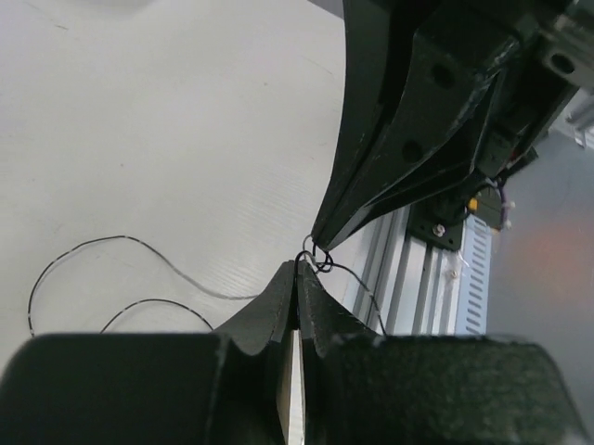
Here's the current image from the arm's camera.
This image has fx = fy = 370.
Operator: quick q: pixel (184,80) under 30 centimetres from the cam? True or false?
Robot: false
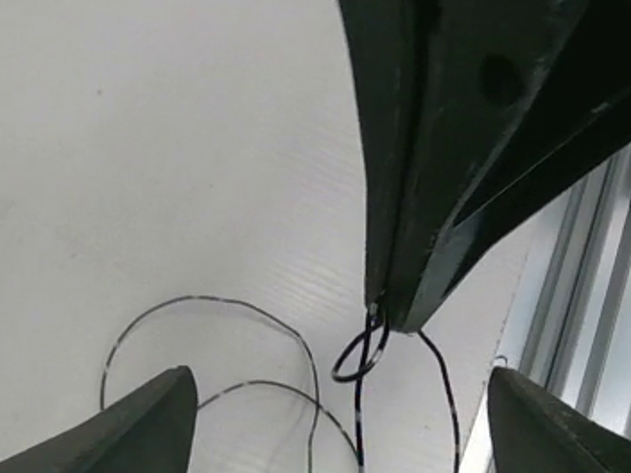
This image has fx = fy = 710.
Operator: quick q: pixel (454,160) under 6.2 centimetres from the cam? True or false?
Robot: false
